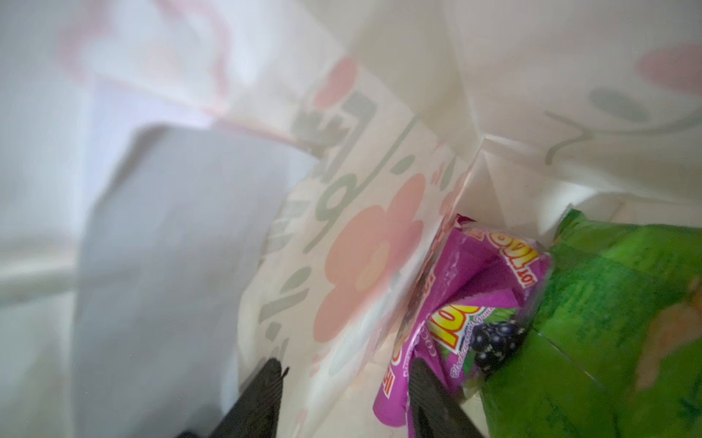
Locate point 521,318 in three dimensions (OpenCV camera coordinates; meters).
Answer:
(0.112, 0.051, 0.155)

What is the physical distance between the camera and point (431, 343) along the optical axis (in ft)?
0.549

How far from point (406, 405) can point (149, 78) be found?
201 millimetres

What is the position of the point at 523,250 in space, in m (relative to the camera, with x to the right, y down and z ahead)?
(0.118, 0.011, 0.161)

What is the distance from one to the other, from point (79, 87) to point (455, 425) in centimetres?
9.7

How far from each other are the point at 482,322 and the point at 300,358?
11.5 centimetres

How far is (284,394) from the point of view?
0.432 ft

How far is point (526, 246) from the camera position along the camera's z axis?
0.162 m

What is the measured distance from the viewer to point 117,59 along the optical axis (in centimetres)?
3.9

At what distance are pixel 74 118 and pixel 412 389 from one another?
0.341ft

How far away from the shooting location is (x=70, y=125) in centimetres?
3.9

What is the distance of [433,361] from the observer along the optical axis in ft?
0.540

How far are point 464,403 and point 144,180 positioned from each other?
0.748ft

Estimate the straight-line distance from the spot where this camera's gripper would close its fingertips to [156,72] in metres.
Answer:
0.097

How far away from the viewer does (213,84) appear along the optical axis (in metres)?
0.046

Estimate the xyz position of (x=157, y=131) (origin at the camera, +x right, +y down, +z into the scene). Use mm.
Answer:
(-34, -17, 45)

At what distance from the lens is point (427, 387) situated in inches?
2.90

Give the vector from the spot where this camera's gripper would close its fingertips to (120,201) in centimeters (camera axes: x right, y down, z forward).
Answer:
(-4.1, -5.6, -4.8)

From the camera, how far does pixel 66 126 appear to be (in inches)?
1.52
